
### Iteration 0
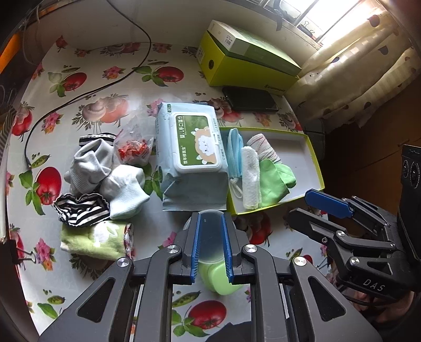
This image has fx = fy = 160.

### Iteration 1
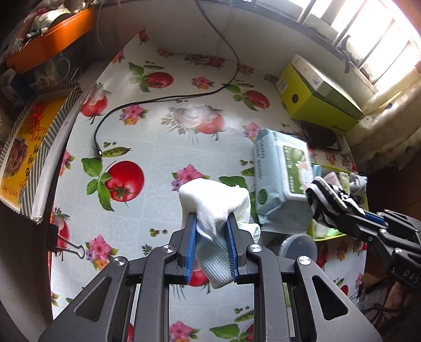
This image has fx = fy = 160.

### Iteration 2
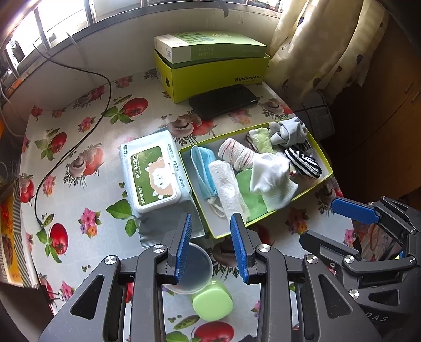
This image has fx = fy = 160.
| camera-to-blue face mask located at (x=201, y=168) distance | 9.8 inches |
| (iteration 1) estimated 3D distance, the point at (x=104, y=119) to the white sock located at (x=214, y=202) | 11.1 inches |
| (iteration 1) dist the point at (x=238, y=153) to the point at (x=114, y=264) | 10.3 inches |
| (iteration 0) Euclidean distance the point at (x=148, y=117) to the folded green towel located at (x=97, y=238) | 8.7 inches |
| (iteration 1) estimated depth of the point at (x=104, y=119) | 10.0 inches |
